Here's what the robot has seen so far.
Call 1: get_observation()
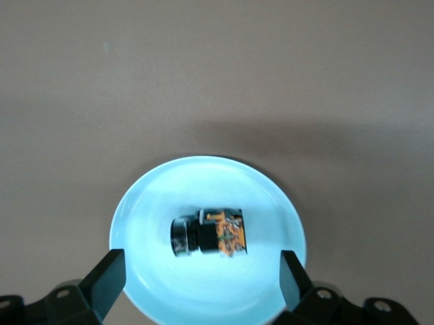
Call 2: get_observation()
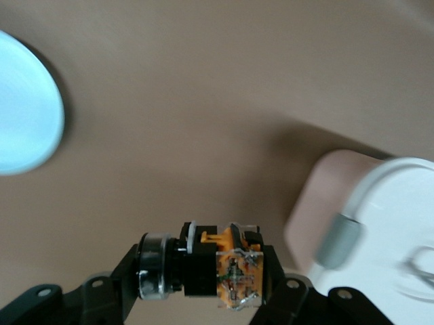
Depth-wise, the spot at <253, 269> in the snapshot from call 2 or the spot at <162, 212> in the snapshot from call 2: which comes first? the spot at <253, 269> in the snapshot from call 2
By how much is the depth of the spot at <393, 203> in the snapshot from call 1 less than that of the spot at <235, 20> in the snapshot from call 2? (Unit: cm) 10 cm
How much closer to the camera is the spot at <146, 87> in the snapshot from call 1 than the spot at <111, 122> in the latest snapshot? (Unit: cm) 13 cm
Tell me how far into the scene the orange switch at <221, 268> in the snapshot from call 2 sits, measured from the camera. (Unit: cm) 13 cm
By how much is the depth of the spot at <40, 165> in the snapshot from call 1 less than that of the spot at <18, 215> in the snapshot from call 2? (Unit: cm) 13 cm
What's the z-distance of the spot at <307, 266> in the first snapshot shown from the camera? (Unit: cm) 26 cm
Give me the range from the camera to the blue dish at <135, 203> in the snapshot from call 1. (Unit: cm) 26 cm
